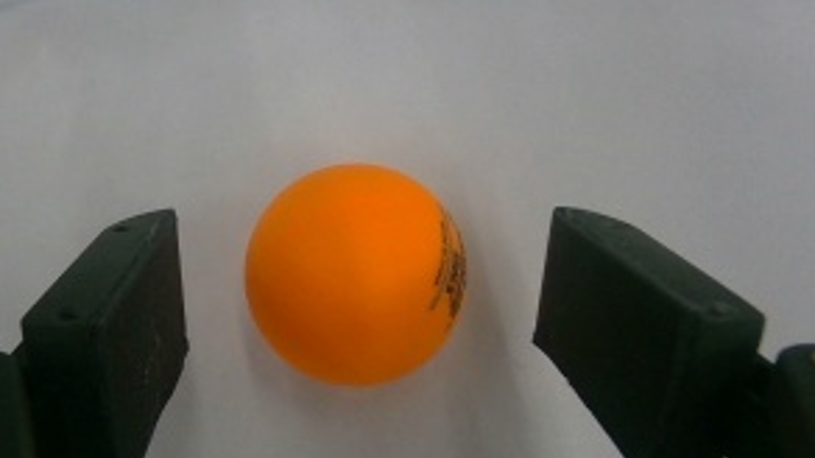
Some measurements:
To grasp the orange ball, the gripper must open about 38 mm.
